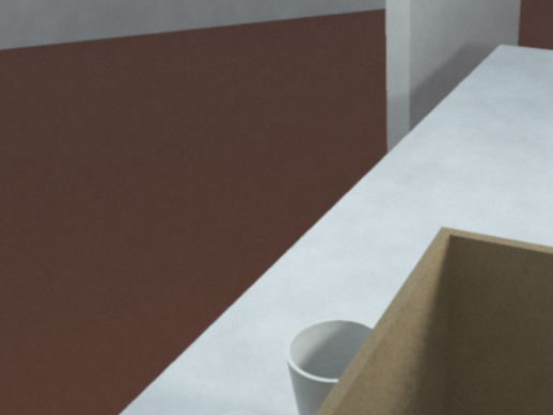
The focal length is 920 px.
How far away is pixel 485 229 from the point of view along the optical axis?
0.951m

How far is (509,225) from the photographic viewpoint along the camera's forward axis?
955 mm

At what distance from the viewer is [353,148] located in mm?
2621

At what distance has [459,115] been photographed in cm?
121.2

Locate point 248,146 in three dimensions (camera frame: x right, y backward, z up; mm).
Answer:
(-82, -2680, 177)

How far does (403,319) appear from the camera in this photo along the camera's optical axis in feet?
1.533

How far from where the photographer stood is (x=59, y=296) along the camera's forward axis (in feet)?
6.734

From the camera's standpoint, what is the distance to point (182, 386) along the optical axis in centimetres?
76.3

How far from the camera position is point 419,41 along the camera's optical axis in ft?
4.516

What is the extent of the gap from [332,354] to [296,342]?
1.47 inches

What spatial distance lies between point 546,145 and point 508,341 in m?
0.630

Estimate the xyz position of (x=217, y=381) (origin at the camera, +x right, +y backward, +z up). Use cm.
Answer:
(-4.9, -76.6, -14.5)

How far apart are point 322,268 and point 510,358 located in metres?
0.378

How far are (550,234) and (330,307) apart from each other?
0.836 feet

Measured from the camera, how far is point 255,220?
229.4 centimetres

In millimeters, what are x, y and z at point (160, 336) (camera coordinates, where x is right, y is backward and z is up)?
(-237, -1893, -265)
